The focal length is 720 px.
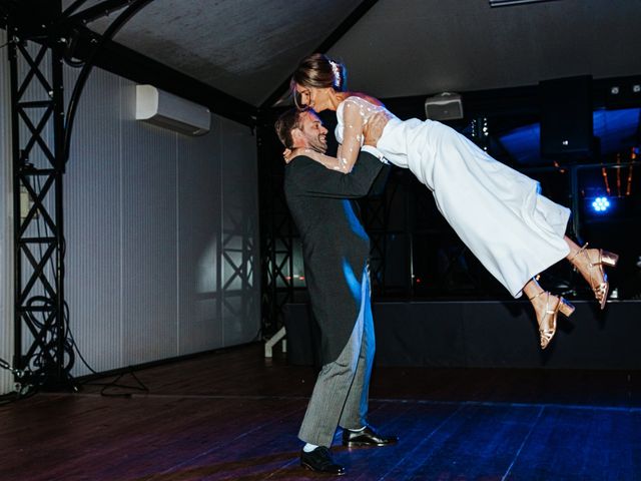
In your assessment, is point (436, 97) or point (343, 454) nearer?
point (343, 454)

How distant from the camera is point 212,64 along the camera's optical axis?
26.5 ft

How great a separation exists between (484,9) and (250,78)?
2910mm

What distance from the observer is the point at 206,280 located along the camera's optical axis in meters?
8.70

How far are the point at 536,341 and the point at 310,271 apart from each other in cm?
387

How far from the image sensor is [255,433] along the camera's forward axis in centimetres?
372

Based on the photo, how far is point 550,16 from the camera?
7.80 meters

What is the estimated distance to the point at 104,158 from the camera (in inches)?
272

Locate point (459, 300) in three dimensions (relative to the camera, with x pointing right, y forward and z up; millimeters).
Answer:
(1331, 6922, -572)

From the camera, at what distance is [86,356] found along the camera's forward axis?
256 inches

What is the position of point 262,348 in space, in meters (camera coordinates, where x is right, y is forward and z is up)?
(-0.73, 9.09, -1.36)

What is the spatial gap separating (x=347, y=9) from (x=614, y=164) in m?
3.42

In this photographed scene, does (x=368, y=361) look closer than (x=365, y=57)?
Yes

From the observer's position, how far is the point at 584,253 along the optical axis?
115 inches

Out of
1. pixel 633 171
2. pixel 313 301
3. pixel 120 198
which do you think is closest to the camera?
pixel 313 301

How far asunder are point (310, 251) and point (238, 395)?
251cm

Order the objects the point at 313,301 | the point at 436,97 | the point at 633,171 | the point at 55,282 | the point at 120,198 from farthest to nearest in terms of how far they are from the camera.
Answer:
the point at 633,171 > the point at 436,97 > the point at 120,198 > the point at 55,282 > the point at 313,301

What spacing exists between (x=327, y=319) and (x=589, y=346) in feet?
13.1

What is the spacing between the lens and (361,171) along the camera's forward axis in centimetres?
278

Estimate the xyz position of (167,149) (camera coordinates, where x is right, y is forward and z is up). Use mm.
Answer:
(-1688, 7973, 1002)

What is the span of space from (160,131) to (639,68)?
5432mm

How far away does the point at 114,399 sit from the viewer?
518 centimetres

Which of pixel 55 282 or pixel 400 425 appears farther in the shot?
pixel 55 282
